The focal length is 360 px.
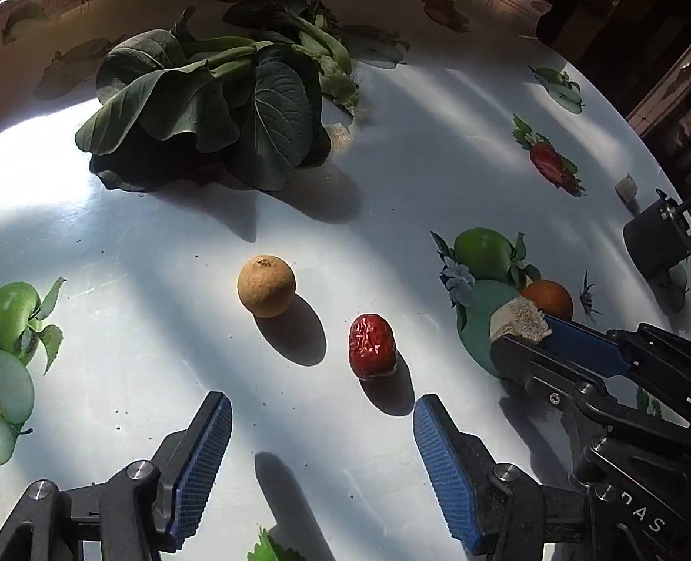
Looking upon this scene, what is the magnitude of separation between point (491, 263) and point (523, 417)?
89 mm

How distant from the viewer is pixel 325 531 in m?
0.12

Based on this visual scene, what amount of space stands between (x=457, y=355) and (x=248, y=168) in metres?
0.14

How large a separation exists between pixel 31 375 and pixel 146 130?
5.12 inches

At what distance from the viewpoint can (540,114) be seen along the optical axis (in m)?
0.31

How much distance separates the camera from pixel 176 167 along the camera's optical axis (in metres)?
0.17

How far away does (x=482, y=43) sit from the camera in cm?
36.3

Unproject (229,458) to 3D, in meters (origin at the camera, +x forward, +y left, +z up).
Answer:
(0.124, 0.045, -0.069)

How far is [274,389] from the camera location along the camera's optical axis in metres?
0.14

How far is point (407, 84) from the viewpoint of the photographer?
0.863 feet

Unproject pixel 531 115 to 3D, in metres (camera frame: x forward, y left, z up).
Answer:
(0.305, -0.189, 0.170)

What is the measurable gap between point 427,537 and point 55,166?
285 millimetres

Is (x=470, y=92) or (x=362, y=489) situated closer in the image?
(x=362, y=489)

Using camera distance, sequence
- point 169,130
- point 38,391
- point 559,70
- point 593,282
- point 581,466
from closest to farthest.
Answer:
point 581,466
point 38,391
point 169,130
point 593,282
point 559,70

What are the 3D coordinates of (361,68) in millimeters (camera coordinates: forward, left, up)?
(259, -16, 173)

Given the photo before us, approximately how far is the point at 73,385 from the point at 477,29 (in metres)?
0.55

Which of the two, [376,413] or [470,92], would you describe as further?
[470,92]

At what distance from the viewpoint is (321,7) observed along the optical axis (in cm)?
25.5

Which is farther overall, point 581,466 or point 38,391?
point 38,391

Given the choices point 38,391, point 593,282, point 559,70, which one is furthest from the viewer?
point 559,70

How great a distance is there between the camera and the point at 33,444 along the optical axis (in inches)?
3.98

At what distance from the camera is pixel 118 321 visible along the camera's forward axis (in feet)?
0.45

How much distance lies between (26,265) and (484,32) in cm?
54.3
